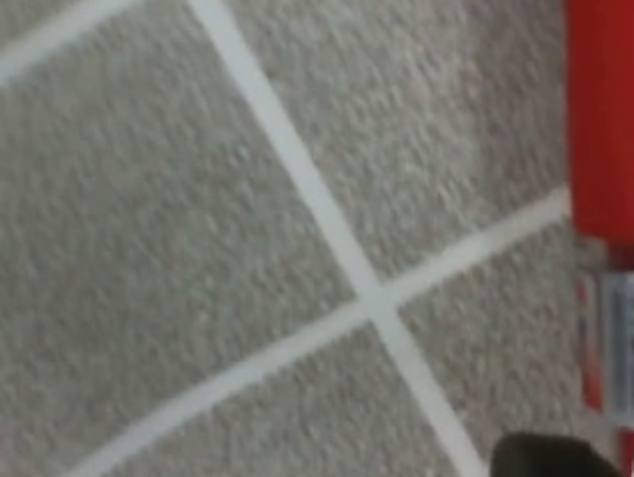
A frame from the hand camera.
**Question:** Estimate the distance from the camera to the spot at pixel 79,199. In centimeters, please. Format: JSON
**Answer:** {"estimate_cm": 13.3}

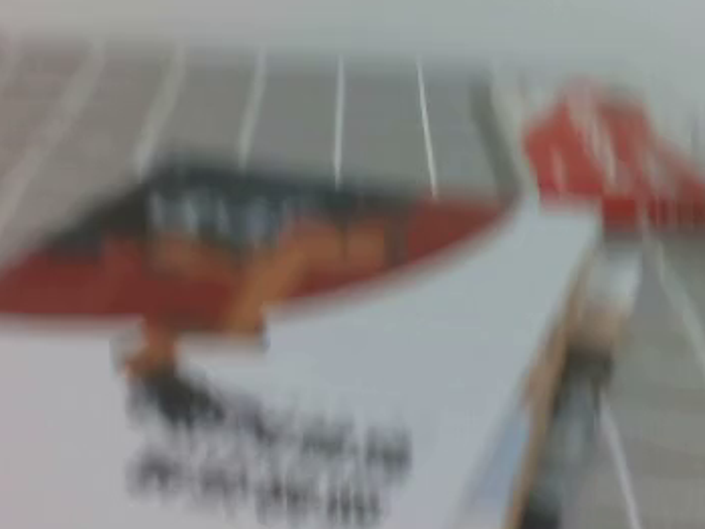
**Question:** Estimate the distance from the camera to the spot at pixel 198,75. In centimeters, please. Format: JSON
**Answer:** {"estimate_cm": 72.7}

